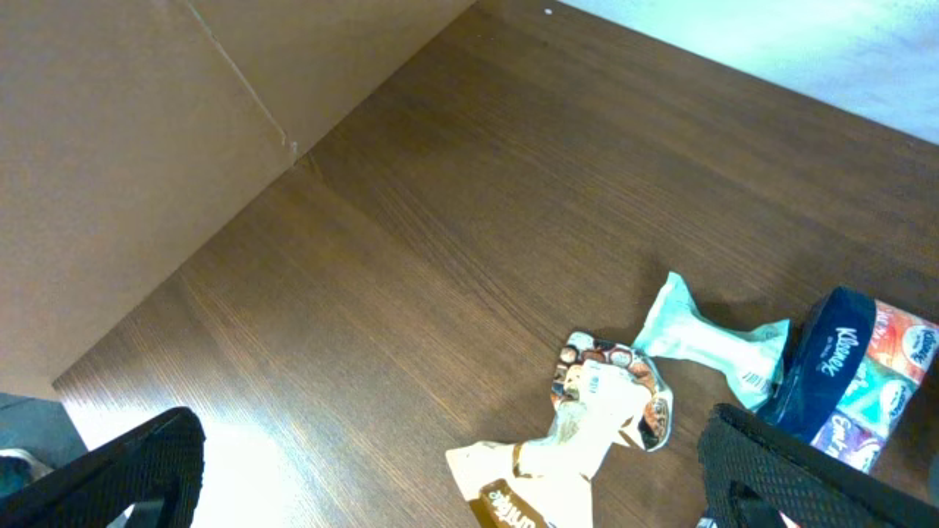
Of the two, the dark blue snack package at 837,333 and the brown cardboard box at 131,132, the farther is the brown cardboard box.
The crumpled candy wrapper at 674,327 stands 2.0 inches high.
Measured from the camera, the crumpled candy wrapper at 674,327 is 16.0 inches away.
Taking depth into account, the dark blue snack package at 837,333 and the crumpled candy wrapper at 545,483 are 10.0 inches apart.
